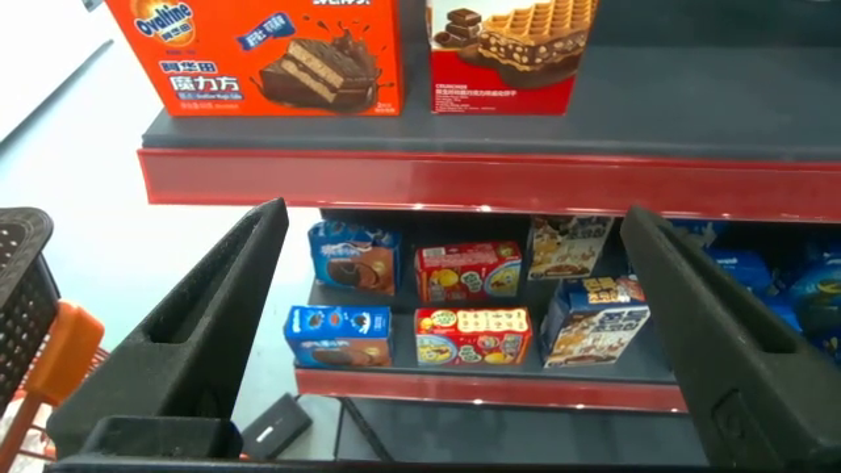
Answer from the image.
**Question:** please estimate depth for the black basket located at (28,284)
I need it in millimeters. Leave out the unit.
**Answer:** 311

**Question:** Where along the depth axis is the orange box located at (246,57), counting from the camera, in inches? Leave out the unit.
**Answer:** 10.8

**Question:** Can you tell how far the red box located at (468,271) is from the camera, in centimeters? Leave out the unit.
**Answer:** 58.3

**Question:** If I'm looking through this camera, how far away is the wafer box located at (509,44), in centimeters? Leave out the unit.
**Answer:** 26.5

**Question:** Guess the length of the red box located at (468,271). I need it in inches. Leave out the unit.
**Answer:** 5.4

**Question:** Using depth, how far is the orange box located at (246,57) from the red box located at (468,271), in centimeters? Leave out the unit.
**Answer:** 38.8

